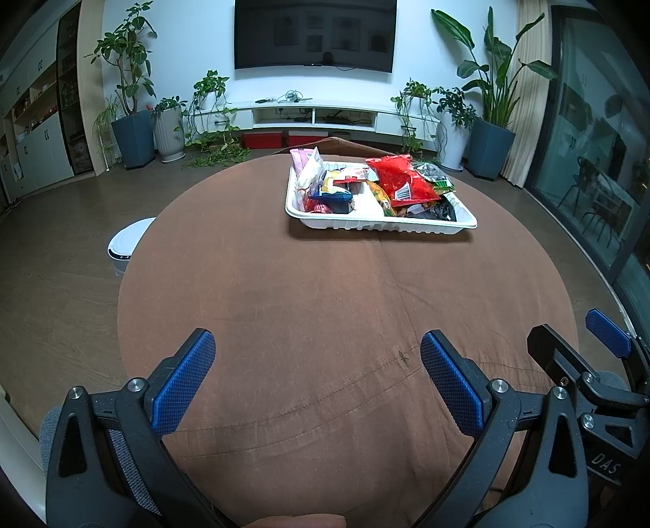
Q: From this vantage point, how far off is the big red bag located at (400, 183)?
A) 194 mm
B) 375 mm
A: B)
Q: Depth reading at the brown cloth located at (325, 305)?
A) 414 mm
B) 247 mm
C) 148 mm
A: B)
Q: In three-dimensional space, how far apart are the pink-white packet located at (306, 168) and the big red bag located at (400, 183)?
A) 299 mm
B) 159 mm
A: B)
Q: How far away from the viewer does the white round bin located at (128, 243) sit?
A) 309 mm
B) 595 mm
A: B)
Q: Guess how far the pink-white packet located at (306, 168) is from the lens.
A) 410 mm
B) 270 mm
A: A)
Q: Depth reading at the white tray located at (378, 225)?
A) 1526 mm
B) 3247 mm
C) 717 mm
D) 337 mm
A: D)
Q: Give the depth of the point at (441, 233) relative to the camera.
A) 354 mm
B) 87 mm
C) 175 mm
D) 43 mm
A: A)
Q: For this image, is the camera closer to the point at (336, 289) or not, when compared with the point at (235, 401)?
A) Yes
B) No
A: B)
